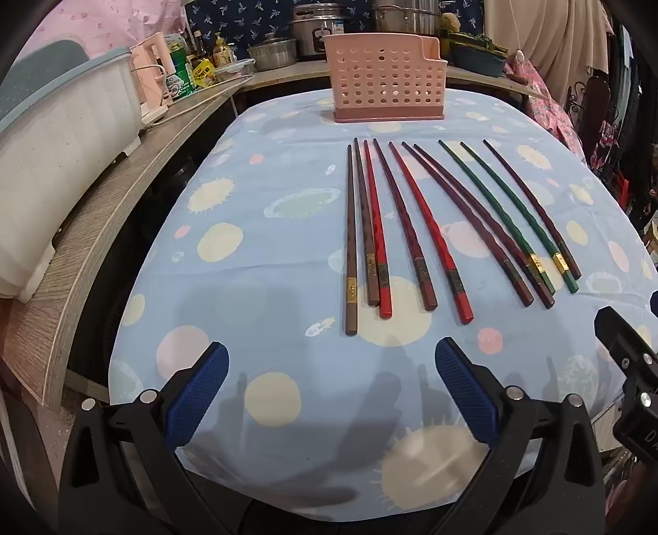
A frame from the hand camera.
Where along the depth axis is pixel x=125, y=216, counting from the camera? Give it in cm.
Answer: ~19.0 cm
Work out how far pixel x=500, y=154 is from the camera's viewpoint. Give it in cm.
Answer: ~26.1 cm
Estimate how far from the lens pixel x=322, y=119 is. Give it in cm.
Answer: ~36.5 cm
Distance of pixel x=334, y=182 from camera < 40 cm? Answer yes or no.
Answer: yes
